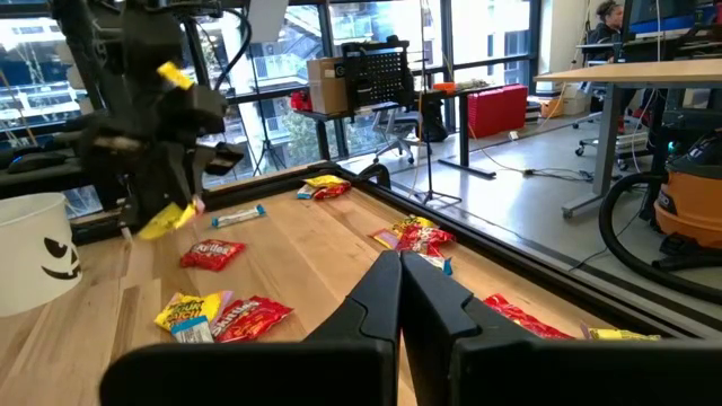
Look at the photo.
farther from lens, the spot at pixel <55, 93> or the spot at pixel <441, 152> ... The spot at pixel <441, 152>
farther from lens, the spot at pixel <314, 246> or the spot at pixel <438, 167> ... The spot at pixel <438, 167>
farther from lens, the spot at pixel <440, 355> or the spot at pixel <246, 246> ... The spot at pixel <246, 246>
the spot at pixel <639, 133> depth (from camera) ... 10 ft
